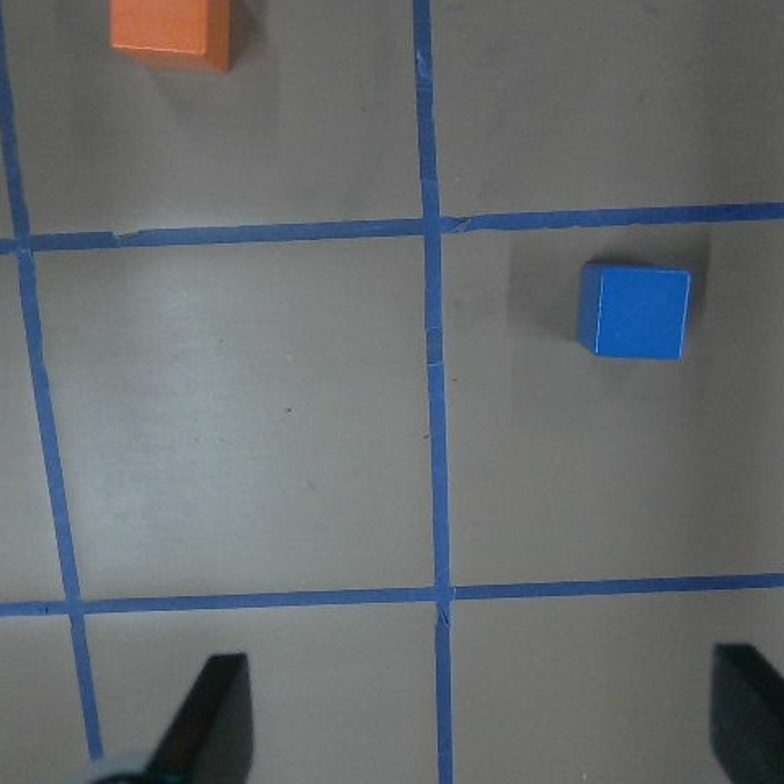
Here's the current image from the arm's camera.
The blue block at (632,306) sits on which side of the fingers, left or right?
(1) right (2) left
1
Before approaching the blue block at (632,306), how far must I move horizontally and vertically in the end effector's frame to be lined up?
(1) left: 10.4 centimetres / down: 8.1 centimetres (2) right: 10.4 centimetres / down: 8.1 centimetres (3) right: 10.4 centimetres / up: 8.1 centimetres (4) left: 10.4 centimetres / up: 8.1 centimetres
3
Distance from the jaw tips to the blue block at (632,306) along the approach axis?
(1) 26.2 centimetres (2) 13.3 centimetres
1
